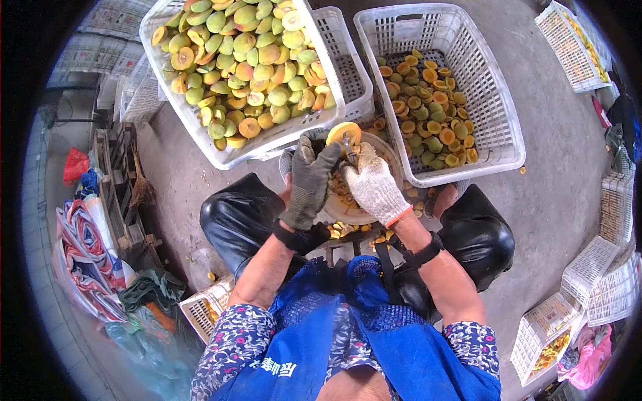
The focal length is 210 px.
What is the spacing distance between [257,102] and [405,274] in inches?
21.54

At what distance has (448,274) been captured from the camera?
257 millimetres

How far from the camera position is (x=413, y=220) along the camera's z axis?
285 millimetres

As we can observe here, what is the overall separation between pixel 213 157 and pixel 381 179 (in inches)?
16.02

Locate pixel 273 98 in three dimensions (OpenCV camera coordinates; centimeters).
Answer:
(-14.6, -25.6, 42.2)

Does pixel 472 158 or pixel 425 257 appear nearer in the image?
pixel 425 257

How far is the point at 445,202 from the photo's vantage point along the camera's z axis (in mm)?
590

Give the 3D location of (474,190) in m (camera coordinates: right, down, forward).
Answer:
(0.375, -0.045, 0.465)

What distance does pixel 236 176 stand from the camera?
32.97 inches

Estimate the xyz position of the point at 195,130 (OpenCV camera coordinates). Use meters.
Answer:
(-0.342, -0.186, 0.391)

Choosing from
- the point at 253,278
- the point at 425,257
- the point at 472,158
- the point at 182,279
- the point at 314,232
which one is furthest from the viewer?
the point at 182,279

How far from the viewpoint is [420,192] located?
720 mm

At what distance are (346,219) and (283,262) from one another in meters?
0.287

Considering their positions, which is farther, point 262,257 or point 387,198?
point 262,257

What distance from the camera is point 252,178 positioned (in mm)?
572

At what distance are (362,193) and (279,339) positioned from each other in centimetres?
23.3

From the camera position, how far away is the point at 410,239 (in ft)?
0.912

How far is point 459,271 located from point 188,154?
124.7cm

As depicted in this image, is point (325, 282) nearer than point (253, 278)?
No

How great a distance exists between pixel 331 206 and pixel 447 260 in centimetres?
40.0

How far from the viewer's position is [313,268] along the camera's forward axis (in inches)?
15.96

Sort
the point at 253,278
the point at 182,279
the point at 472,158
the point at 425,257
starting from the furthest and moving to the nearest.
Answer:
the point at 182,279 > the point at 472,158 > the point at 253,278 > the point at 425,257

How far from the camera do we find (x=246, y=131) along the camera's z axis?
46.5cm
